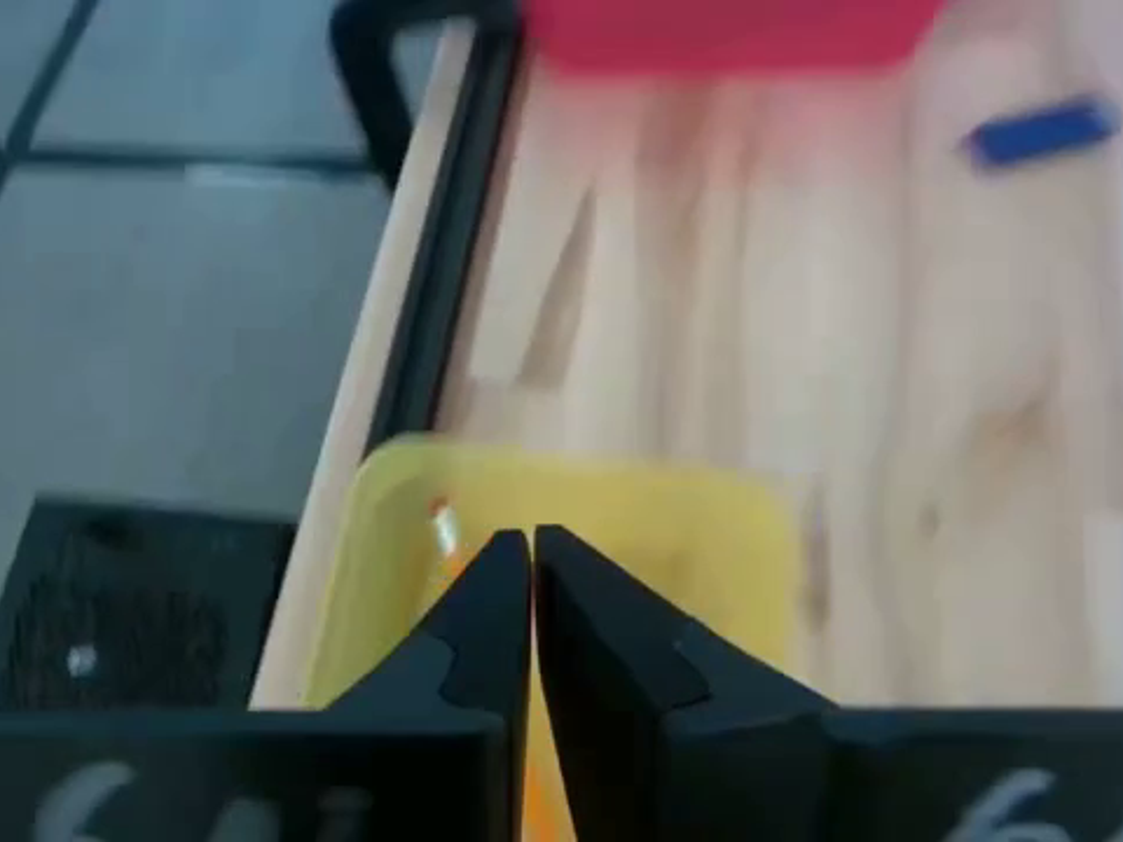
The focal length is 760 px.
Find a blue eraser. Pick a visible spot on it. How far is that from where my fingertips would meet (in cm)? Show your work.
Where the fingertips would meet: at (525, 561), depth ≈ 11.0 cm
Blue eraser: at (1068, 127), depth ≈ 30.2 cm
Forward = object depth − fingertip depth = 30.2 − 11.0 = 19.2 cm
Right of the fingertips ≈ 23.7 cm
Down from the fingertips ≈ -14.0 cm
Total distance = √(forward² + right² + down²) = √(19.2² + 23.7² + (-14.0)²) = 33.6 cm
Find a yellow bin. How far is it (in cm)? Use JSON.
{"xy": [689, 525], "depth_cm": 23.7}
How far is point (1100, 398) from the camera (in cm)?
26.2
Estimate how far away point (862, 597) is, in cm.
25.3
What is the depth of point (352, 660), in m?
0.238
